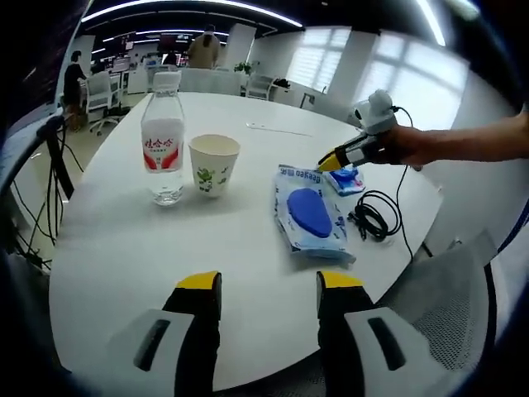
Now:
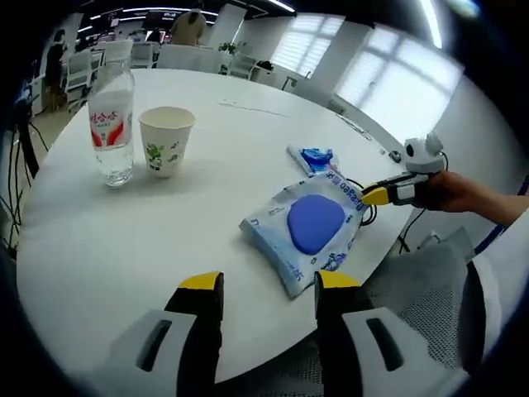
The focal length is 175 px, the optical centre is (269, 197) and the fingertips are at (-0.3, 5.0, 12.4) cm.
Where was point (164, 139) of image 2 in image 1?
[216, 164]
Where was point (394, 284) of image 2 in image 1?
[413, 292]
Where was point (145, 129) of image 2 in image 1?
[195, 154]
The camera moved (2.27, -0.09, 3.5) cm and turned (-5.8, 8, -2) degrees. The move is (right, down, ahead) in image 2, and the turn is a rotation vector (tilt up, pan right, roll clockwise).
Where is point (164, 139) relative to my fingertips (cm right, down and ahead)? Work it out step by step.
Match in image 1: (216, 164)
Lens distortion: too large to triangulate
Estimated depth ≈ 16.2 cm
Right of the camera ≈ -11.7 cm
Down from the camera ≈ -6.5 cm
Offset = (right, down, depth) - fingertips = (-11.7, -6.5, 16.2) - (-0.3, 5.0, 12.4) = (-11.4, -11.5, 3.8) cm
Between the fingers? no
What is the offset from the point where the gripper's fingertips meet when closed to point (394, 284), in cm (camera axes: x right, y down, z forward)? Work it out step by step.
Match in image 1: (413, 292)
Lens distortion: too large to triangulate
Estimated depth ≈ 21.7 cm
Right of the camera ≈ 21.6 cm
Down from the camera ≈ 15.0 cm
Offset = (right, down, depth) - fingertips = (21.6, 15.0, 21.7) - (-0.3, 5.0, 12.4) = (21.9, 10.0, 9.3) cm
Between the fingers? no
